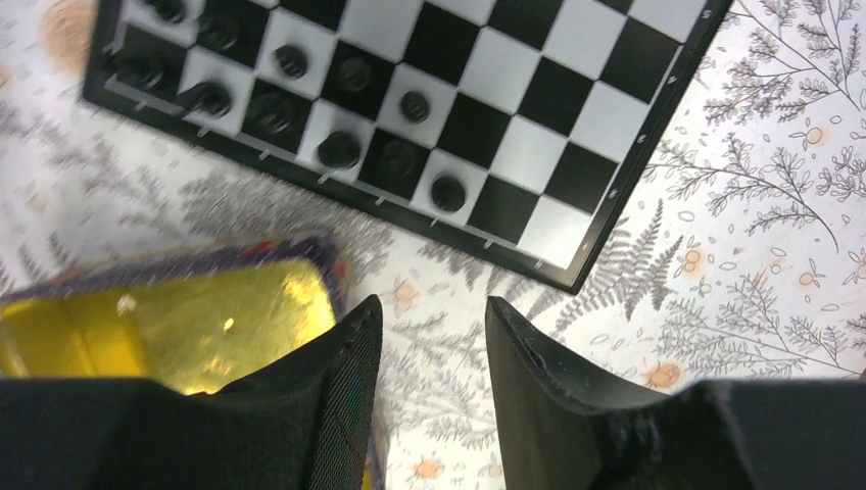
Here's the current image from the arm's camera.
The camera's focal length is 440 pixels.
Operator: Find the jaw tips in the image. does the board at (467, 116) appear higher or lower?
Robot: Higher
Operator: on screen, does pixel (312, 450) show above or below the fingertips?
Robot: Below
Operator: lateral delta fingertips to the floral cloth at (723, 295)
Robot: Right 0.184 meters
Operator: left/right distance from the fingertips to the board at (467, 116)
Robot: Right 0.016 meters
